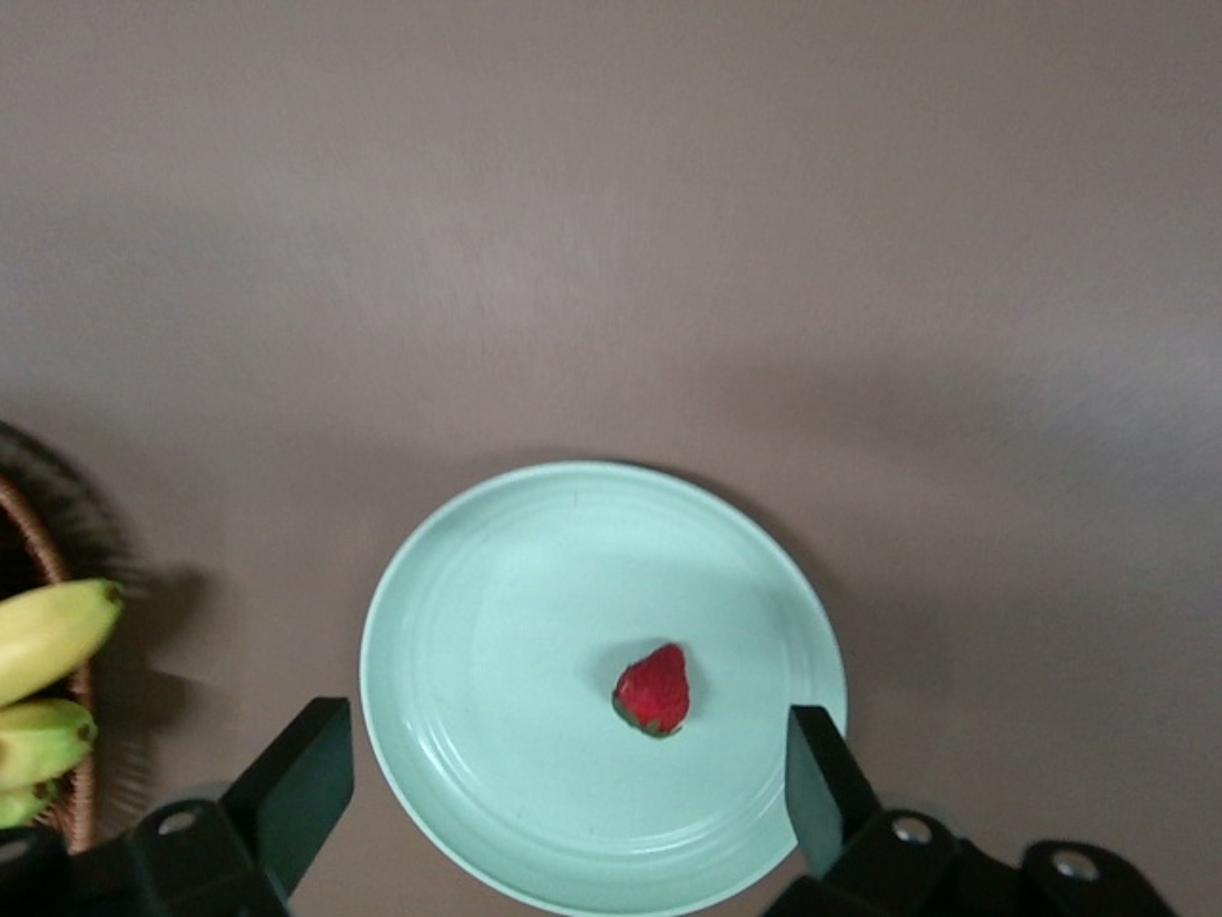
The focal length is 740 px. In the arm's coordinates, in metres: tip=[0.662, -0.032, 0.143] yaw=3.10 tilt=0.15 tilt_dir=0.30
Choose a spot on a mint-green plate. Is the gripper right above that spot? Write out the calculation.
Mint-green plate: pixel (478, 629)
Spot straight below the gripper: (642, 568)
Error right in the image ≈ -0.073 m
Error up in the image ≈ -0.030 m
Image right, in the arm's axes = (cos(yaw), sin(yaw)) = (cos(3.10), sin(3.10)) = (-0.999, 0.042)
Image up, in the arm's axes = (-sin(yaw), cos(yaw)) = (-0.042, -0.999)
Move = error right * image right + error up * image up = -0.073 * (-0.999, 0.042) + (-0.030) * (-0.042, -0.999) = (0.074, 0.027) m
Target = tip + move = (0.662, -0.032) + (0.074, 0.027) = (0.736, -0.005) m
Length of the move = sqrt(0.074^2 + 0.027^2) = 0.079 m
Lined up (within 0.02 m)? 0.079 >= 0.02, so no
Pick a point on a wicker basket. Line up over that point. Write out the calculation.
Wicker basket: pixel (60, 572)
Spot straight below the gripper: (642, 568)
Error right in the image ≈ -0.248 m
Error up in the image ≈ 0.001 m
Image right, in the arm's axes = (cos(yaw), sin(yaw)) = (cos(3.10), sin(3.10)) = (-0.999, 0.042)
Image up, in the arm's axes = (-sin(yaw), cos(yaw)) = (-0.042, -0.999)
Move = error right * image right + error up * image up = -0.248 * (-0.999, 0.042) + 0.001 * (-0.042, -0.999) = (0.248, -0.011) m
Target = tip + move = (0.662, -0.032) + (0.248, -0.011) = (0.910, -0.043) m
Length of the move = sqrt(0.248^2 + (-0.011)^2) = 0.248 m
Lined up to begin with (within 0.02 m)? 0.248 >= 0.02, so no
